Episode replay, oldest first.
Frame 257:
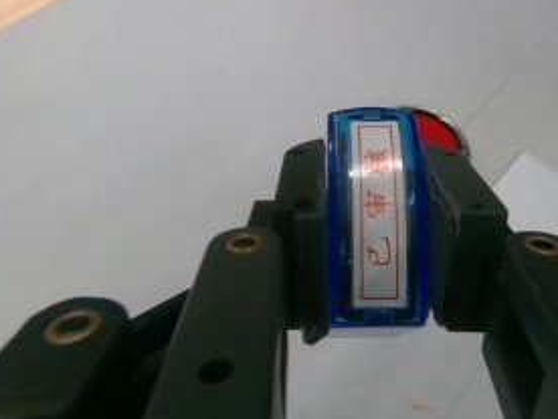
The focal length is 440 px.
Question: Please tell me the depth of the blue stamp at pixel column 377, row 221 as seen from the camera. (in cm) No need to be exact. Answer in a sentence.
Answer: The camera is separated from the blue stamp at pixel column 377, row 221 by 10cm.

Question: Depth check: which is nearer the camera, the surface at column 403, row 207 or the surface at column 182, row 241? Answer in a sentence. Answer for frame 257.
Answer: Between the surface at column 403, row 207 and the surface at column 182, row 241, the one closer to the camera is the surface at column 403, row 207.

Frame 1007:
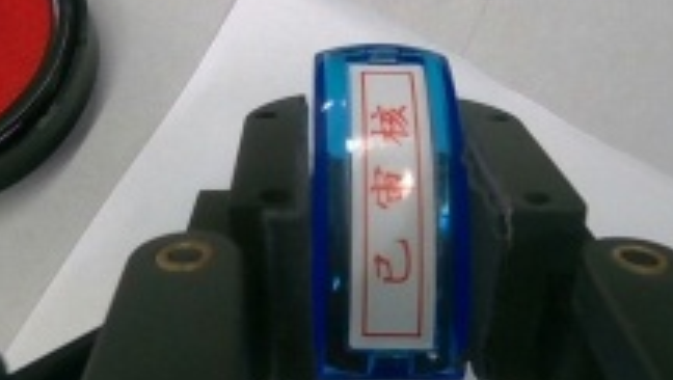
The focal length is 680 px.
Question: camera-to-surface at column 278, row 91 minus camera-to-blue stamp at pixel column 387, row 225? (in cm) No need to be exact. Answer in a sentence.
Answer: The front-to-back separation from the blue stamp at pixel column 387, row 225 back to the surface at column 278, row 91 is 5cm.

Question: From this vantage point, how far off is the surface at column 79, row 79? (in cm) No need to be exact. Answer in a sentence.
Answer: The distance between the lens and the surface at column 79, row 79 is 14cm.

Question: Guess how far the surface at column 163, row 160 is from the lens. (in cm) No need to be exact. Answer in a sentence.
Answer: Looking through the camera, the surface at column 163, row 160 is about 14cm away.

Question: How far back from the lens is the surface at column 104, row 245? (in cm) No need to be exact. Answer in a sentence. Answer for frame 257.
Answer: The estimated depth of the surface at column 104, row 245 from the camera is 25cm.

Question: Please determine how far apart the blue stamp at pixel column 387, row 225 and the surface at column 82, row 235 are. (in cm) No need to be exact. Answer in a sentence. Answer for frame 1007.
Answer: Taking depth into account, the blue stamp at pixel column 387, row 225 and the surface at column 82, row 235 are 7cm apart.

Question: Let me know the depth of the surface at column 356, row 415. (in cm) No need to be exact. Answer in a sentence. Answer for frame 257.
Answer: Looking through the camera, the surface at column 356, row 415 is about 20cm away.

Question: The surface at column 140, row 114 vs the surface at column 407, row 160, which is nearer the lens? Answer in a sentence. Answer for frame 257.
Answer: Weighing the surface at column 140, row 114 against the surface at column 407, row 160 for camera distance, the nearer is the surface at column 407, row 160.

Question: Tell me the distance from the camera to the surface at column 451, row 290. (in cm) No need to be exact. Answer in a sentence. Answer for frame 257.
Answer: From the lens, the surface at column 451, row 290 is about 9cm away.

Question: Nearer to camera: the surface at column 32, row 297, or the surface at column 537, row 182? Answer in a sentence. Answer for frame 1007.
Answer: Measured from the camera, the closer of the surface at column 32, row 297 and the surface at column 537, row 182 is the surface at column 537, row 182.

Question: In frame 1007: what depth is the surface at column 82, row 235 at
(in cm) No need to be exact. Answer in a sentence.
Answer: From where the picture was taken, the surface at column 82, row 235 is about 13cm away.

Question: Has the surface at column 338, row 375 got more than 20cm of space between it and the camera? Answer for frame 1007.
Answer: no

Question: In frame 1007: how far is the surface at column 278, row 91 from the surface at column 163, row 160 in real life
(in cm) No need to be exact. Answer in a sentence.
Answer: Measured in 3D, the distance from the surface at column 163, row 160 to the surface at column 278, row 91 is 3cm.

